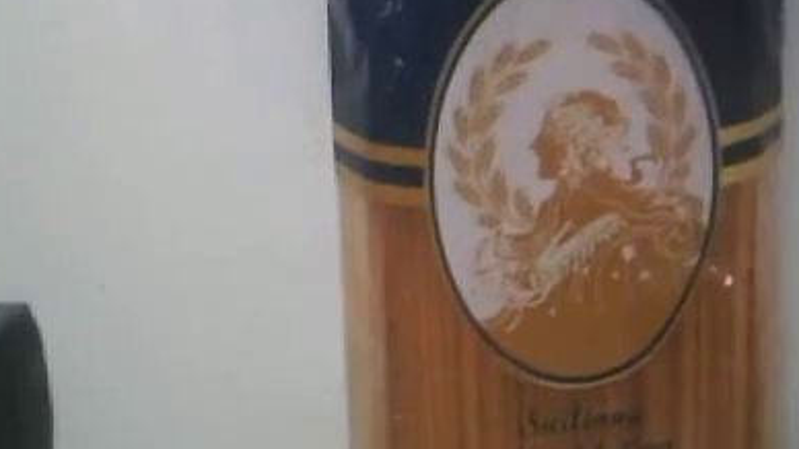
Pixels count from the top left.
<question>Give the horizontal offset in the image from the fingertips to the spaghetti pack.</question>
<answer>With respect to the gripper tips, the lateral displacement of the spaghetti pack is 0.6 inches right.</answer>
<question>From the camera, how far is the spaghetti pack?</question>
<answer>In this image, the depth of the spaghetti pack is roughly 7.1 inches.</answer>
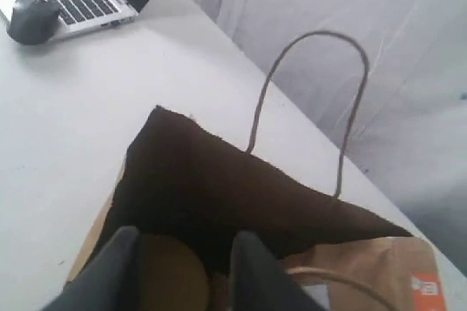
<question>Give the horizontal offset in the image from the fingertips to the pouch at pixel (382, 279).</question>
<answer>With respect to the gripper tips, the lateral displacement of the pouch at pixel (382, 279) is 5.0 inches right.</answer>
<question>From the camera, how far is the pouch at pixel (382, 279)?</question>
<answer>In this image, the depth of the pouch at pixel (382, 279) is roughly 10.9 inches.</answer>
